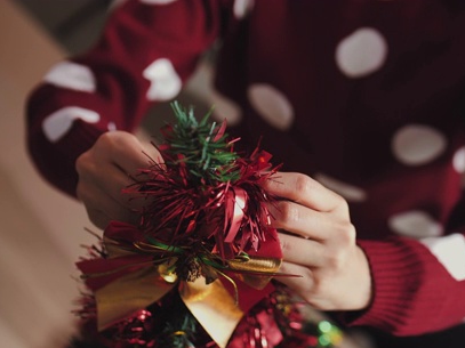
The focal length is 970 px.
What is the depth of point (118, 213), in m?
0.619
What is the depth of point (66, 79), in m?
0.850
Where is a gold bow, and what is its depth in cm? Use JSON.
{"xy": [163, 278], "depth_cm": 58.0}
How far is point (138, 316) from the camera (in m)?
0.611
